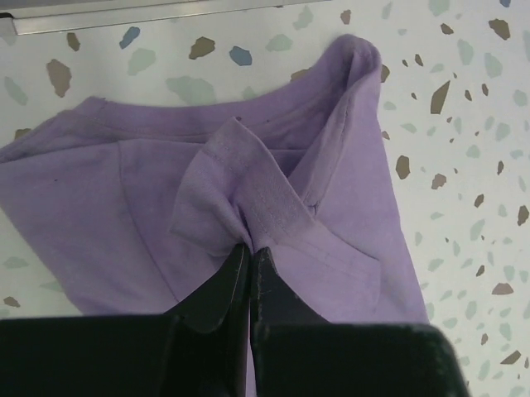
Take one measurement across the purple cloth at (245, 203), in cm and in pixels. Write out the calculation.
Physical span ~ 24.2 cm
Opposite edges: (28, 242), (389, 178)
Span in the image = sqrt((389 - 28)**2 + (242 - 178)**2) = 367 px
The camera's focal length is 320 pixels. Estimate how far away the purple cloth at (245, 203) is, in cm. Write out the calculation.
Distance = focal length * physical span / span in the image = 320 * 24.2 / 367 = 21.1 cm
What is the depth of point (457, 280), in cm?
28.7
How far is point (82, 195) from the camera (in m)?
0.187
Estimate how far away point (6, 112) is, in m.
0.179
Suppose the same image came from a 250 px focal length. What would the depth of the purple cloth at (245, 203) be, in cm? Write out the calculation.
Distance = focal length * physical span / span in the image = 250 * 24.2 / 367 = 16.5 cm
